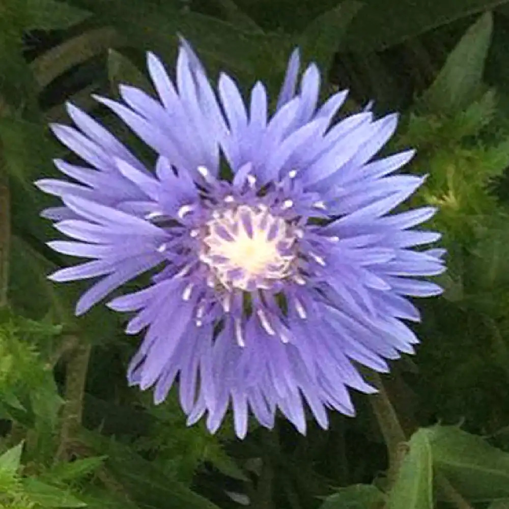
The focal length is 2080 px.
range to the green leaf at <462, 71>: 40.0 cm
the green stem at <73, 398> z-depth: 40.4 cm
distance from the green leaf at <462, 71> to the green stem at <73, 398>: 9.9 cm
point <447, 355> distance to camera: 44.5 cm
